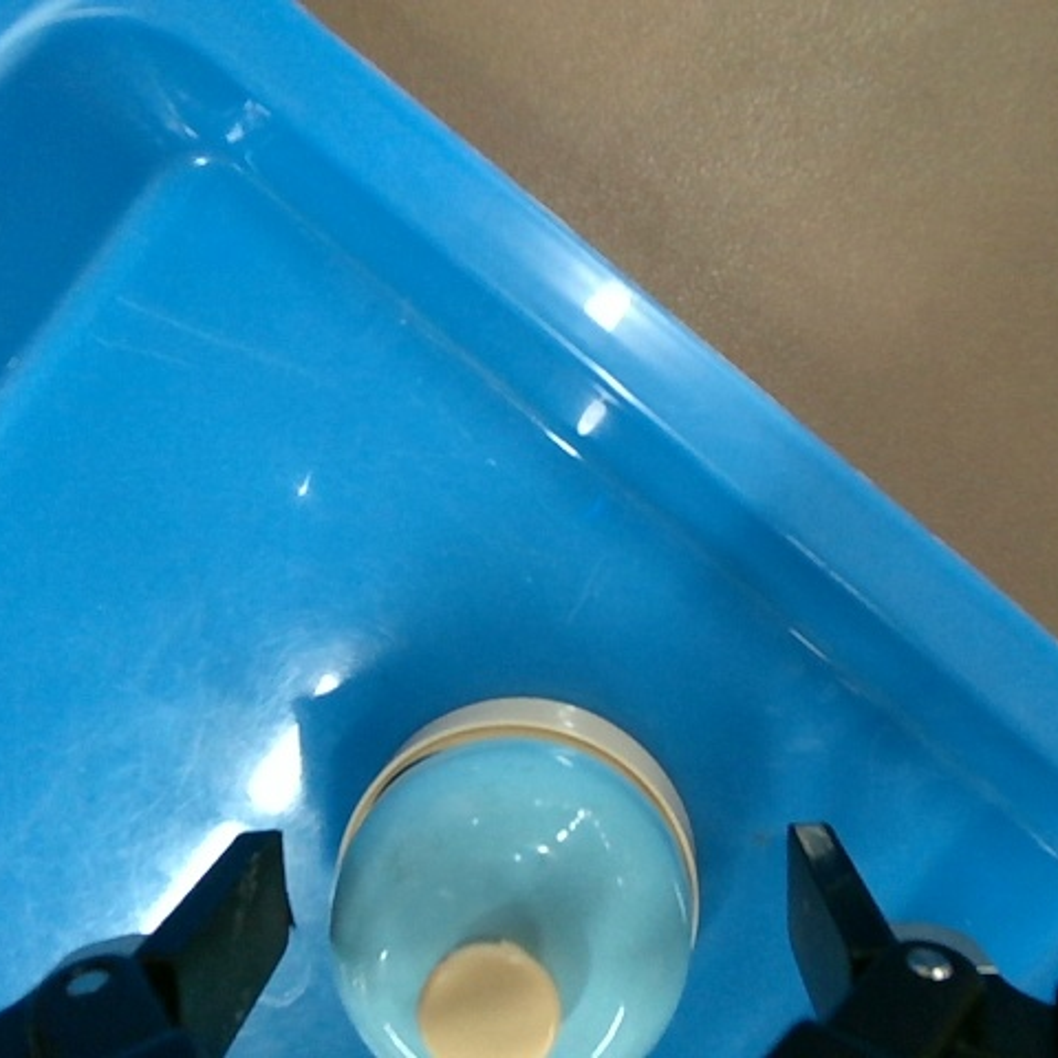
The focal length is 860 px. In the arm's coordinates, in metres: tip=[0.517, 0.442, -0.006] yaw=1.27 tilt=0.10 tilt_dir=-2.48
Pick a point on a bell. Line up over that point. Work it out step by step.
Bell: pixel (547, 818)
Where the gripper would land: (536, 843)
Gap right in the image ≈ 0.006 m
Gap up in the image ≈ 0.018 m
Image right, in the arm's axes = (cos(yaw), sin(yaw)) = (cos(1.27), sin(1.27)) = (0.296, 0.955)
Image up, in the arm's axes = (-sin(yaw), cos(yaw)) = (-0.955, 0.296)
Move = gap right × image right + gap up × image up = 0.006 × (0.296, 0.955) + 0.018 × (-0.955, 0.296) = (-0.015, 0.011) m
Target = tip + move = (0.517, 0.442) + (-0.015, 0.011) = (0.502, 0.453) m
Distance to move = √((-0.015)² + 0.011²) = 0.019 m
Lined up already (within 0.02 m)? 0.019 < 0.02, so yes
